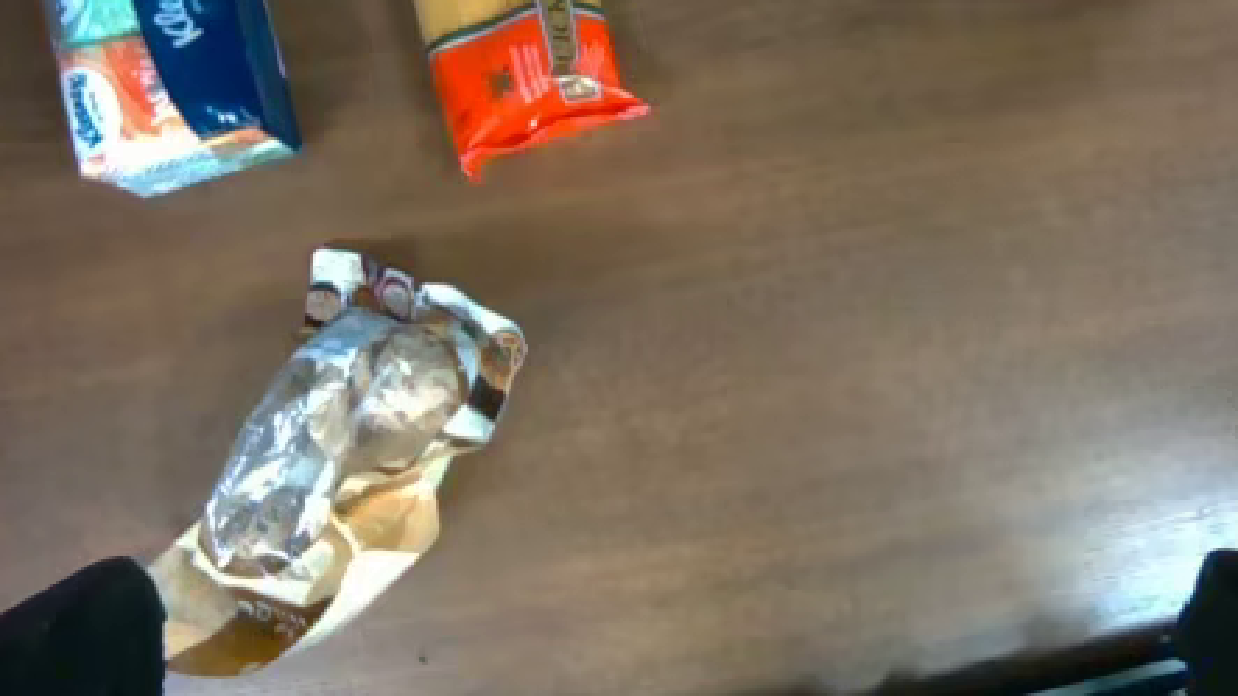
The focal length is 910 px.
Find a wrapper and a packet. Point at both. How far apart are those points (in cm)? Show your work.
Wrapper: at (387, 395), depth ≈ 36.2 cm
Packet: at (177, 104), depth ≈ 35.7 cm
Offset in the image plane ≈ 14.2 cm
Depth offset = 36.2 - 35.7 = 0.5 cm
Distance = √(offset in the image plane² + depth offset²) = √(14.2² + 0.5²) = 14.2 cm
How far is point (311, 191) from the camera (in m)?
0.419
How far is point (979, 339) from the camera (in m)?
0.440
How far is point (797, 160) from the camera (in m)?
0.439
